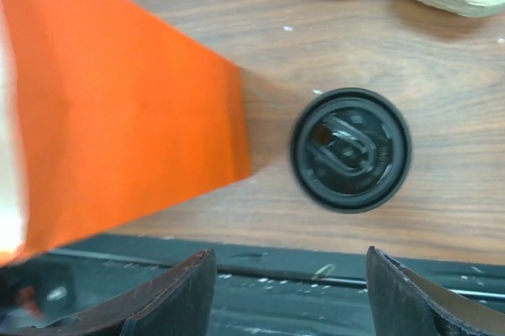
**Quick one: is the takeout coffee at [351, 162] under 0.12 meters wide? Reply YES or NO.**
YES

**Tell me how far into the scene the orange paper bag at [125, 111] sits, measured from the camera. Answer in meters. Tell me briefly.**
Looks like 0.168 meters.

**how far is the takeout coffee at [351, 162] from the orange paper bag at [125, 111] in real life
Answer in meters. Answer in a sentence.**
I'd say 0.144 meters.

